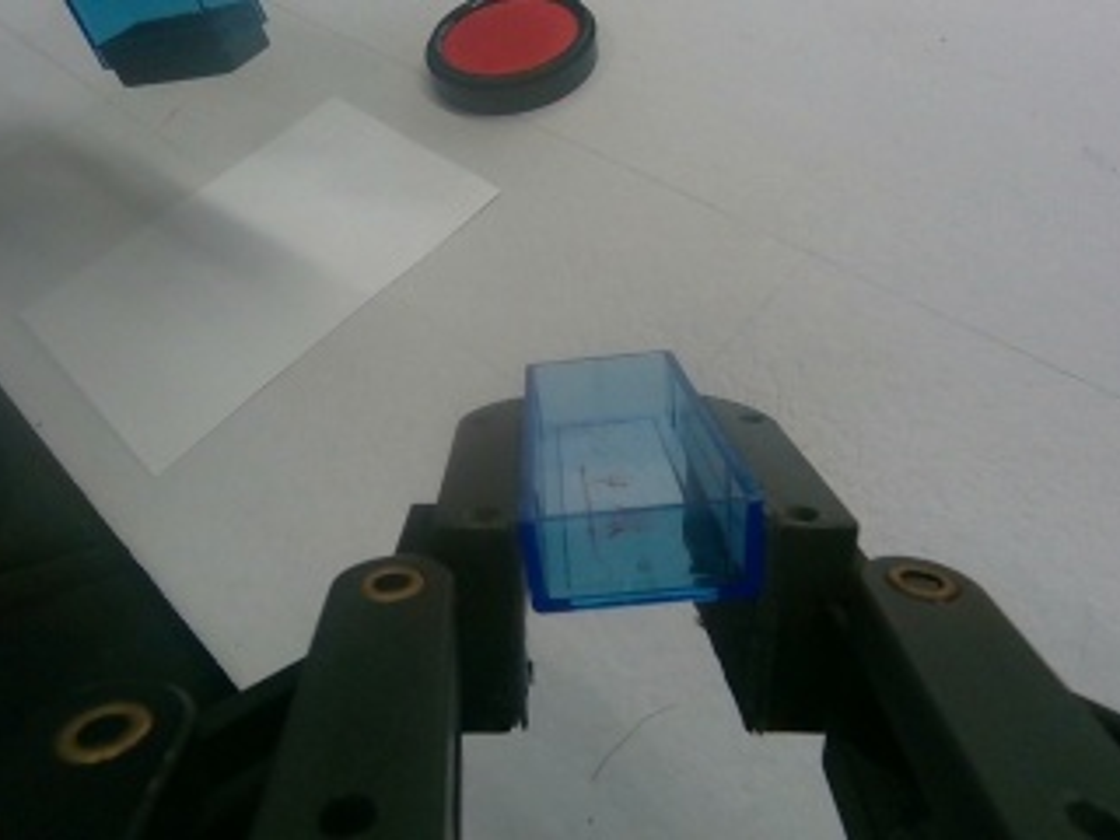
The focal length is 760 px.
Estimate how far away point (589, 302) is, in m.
0.236
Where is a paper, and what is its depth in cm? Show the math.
Pixel: (253, 264)
Edge pixels: (87, 395), (402, 138)
Apparent span = sqrt((402 - 87)^2 + (395 - 138)^2) = 407 px
Actual span: about 14.6 cm
Depth = focal length * actual span / apparent span = 760 * 14.6 / 407 = 27.3 cm
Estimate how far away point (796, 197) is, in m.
0.247
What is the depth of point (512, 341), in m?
0.232
